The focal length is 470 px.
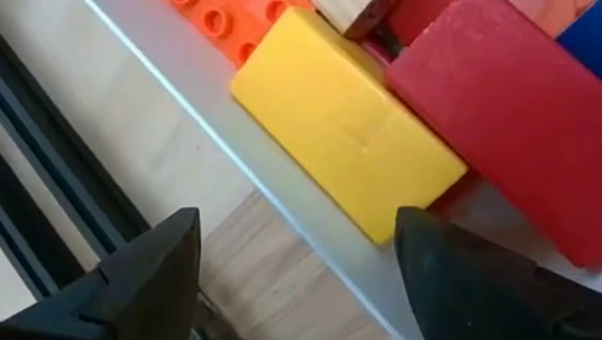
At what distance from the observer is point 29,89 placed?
0.24 metres

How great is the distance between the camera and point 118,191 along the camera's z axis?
233mm

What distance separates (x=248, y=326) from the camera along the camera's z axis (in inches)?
8.60

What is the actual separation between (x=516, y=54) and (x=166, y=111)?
0.16 metres

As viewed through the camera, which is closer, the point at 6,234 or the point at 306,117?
the point at 306,117

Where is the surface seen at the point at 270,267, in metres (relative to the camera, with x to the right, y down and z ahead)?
(-0.014, 0.043, 0.208)

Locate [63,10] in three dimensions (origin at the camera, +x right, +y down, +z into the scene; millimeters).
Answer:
(-122, -81, 227)

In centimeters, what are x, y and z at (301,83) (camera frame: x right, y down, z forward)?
(0.0, -2.2, 12.0)

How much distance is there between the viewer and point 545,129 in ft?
0.34

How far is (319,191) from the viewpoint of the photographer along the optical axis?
0.12 m

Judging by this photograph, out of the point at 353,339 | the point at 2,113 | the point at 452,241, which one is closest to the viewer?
the point at 452,241

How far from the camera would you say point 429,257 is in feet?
0.30

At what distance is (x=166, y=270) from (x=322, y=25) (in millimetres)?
77

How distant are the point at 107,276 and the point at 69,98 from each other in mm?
199

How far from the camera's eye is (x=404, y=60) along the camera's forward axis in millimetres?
109

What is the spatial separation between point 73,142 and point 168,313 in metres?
0.19

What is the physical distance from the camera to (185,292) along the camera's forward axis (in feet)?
0.29

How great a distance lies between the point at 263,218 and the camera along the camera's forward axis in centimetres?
20.5

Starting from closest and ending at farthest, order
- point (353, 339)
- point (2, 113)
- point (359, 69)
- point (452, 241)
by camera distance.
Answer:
point (452, 241), point (359, 69), point (353, 339), point (2, 113)

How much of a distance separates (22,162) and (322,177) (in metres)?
0.21

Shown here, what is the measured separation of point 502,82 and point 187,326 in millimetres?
82

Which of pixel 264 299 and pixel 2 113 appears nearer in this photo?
pixel 264 299

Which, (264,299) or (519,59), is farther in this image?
(264,299)
